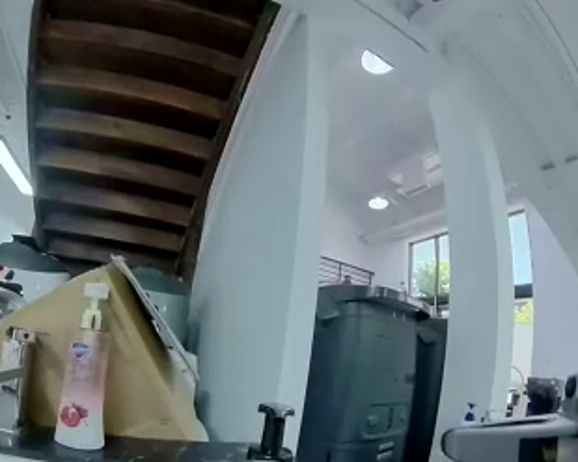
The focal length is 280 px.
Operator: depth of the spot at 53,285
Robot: 107 cm
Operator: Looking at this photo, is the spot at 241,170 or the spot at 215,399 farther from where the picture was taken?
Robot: The spot at 241,170
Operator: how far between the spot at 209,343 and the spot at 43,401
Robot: 128 cm
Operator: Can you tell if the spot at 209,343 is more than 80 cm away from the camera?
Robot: Yep
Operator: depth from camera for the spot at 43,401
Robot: 29 cm
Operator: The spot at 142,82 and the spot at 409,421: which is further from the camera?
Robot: The spot at 142,82
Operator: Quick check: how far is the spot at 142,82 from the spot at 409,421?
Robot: 228 cm
